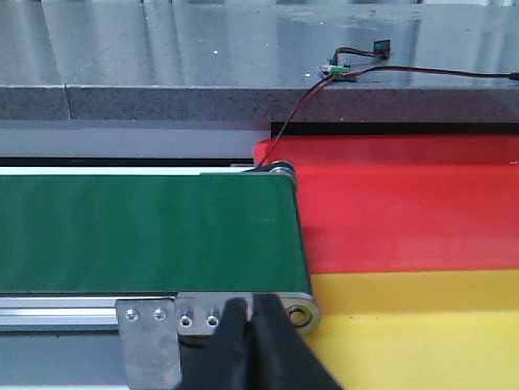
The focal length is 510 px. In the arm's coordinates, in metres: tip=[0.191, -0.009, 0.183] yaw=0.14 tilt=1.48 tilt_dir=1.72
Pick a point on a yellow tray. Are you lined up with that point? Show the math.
Yellow tray: at (465, 360)
Going straight down, the gripper lands: below the image
Gap right in the image ≈ 0.130 m
Gap up in the image ≈ 0.163 m
Image right, in the arm's axes = (cos(yaw), sin(yaw)) = (cos(0.14), sin(0.14)) = (0.990, 0.140)
Image up, in the arm's axes = (-sin(yaw), cos(yaw)) = (-0.140, 0.990)
Move = gap right × image right + gap up × image up = 0.130 × (0.990, 0.140) + 0.163 × (-0.140, 0.990) = (0.106, 0.180) m
Target = tip + move = (0.191, -0.009) + (0.106, 0.180) = (0.297, 0.171) m
Length of the move = √(0.106² + 0.180²) = 0.209 m
Lined up (within 0.02 m)? 0.209 ≥ 0.02, so no
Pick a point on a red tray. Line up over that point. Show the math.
Red tray: at (389, 202)
Going straight down, the gripper lands: below the image
Gap right in the image ≈ 0.130 m
Gap up in the image ≈ 0.369 m
Image right, in the arm's axes = (cos(yaw), sin(yaw)) = (cos(0.14), sin(0.14)) = (0.990, 0.140)
Image up, in the arm's axes = (-sin(yaw), cos(yaw)) = (-0.140, 0.990)
Move = gap right × image right + gap up × image up = 0.130 × (0.990, 0.140) + 0.369 × (-0.140, 0.990) = (0.077, 0.384) m
Target = tip + move = (0.191, -0.009) + (0.077, 0.384) = (0.268, 0.375) m
Length of the move = √(0.077² + 0.384²) = 0.392 m
Already lined up (within 0.02 m)? 0.392 ≥ 0.02, so no
